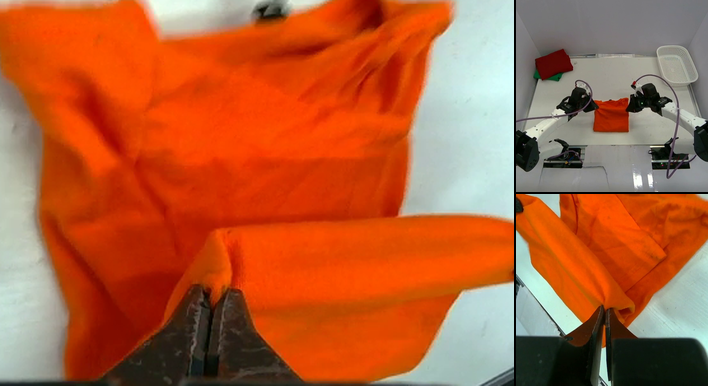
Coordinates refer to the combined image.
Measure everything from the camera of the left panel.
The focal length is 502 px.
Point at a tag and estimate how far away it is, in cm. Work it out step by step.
Position in the image: (271, 8)
Endpoints: (252, 18), (286, 3)
Size in the image = sqrt((286 - 252)^2 + (18 - 3)^2) = 37 px
Actual size: about 1.6 cm
Depth = focal length * actual size / size in the image = 502 * 1.6 / 37 = 21.7 cm
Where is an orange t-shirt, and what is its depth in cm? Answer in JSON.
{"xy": [278, 143], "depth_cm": 24.9}
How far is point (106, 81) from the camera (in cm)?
17.9
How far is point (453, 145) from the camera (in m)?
0.348
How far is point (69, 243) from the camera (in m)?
0.210
